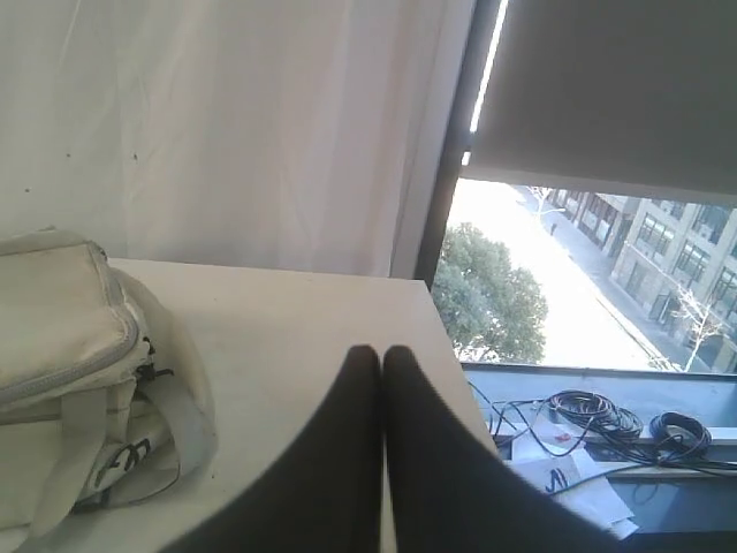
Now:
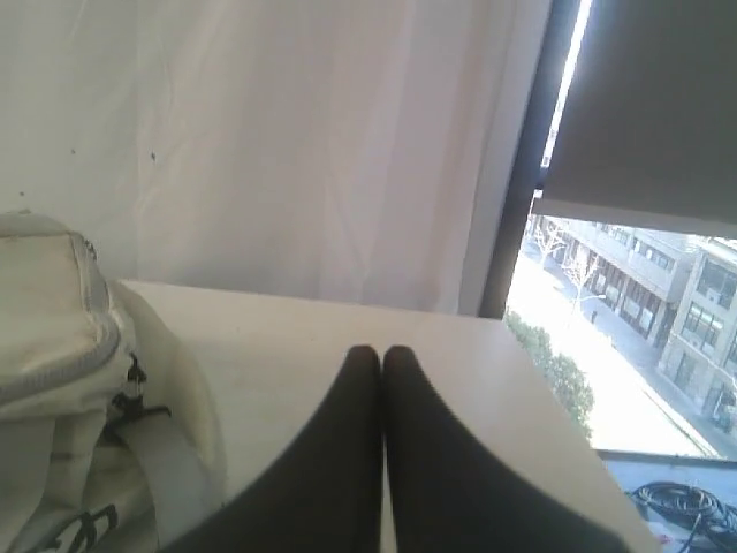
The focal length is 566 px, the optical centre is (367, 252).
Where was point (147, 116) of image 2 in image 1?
[129, 126]
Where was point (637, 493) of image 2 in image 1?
[549, 401]
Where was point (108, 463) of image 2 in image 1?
[139, 412]
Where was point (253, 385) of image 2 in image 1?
[230, 347]
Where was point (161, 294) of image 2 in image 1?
[151, 271]
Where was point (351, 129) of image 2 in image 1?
[300, 131]
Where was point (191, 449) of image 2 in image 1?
[192, 399]
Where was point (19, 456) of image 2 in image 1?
[86, 412]
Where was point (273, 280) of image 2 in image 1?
[240, 253]
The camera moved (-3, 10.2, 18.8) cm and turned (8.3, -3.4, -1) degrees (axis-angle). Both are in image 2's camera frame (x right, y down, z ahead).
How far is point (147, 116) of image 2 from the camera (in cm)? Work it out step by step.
In image 1: (129, 126)
Lens distortion: small
Without the rotation = (129, 126) rotated by (-8.3, 3.4, 1) degrees = (174, 208)
Shift in y = 208 - 116 = 92 px
Pixels from centre = 208 - 252 = -44 px
Depth = (focal length · move down - pixels from centre · move ahead) / shift = (566 · 10.2 - (-44) · 18.8) / 92 = (5773.2 - (-827.2)) / 92 = 6600.4 / 92 = 71.7 cm
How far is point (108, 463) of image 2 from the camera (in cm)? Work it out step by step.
In image 1: (139, 412)
Lens distortion: small
Without the rotation = (139, 412) rotated by (-8.3, 3.4, 1) degrees = (163, 496)
Shift in x = 163 - 108 = 55 px
Pixels from centre = 163 - 367 = -204 px
Depth = (focal length · move right - pixels from centre · move ahead) / shift = (566 · (-3) - (-204) · 18.8) / 55 = (-1698 - (-3835.2)) / 55 = 2137.2 / 55 = 38.9 cm
